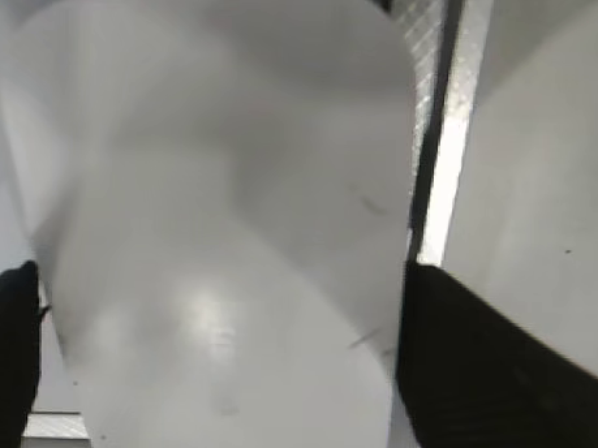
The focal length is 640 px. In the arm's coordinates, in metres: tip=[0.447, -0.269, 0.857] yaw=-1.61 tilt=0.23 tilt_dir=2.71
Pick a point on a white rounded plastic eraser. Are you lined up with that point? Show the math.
White rounded plastic eraser: at (219, 212)
Spot straight below the gripper: (215, 308)
Offset right in the image ≈ 0.001 m
Offset up in the image ≈ 0.023 m
Image right, in the arm's axes = (cos(yaw), sin(yaw)) = (cos(-1.61), sin(-1.61)) = (-0.039, -0.999)
Image up, in the arm's axes = (-sin(yaw), cos(yaw)) = (0.999, -0.039)
Move = offset right × image right + offset up × image up = 0.001 × (-0.039, -0.999) + 0.023 × (0.999, -0.039) = (0.023, -0.002) m
Target = tip + move = (0.447, -0.269) + (0.023, -0.002) = (0.470, -0.271) m
Distance to move = √(0.023² + (-0.002)²) = 0.023 m
Lined up (within 0.02 m)? 0.023 ≥ 0.02, so no
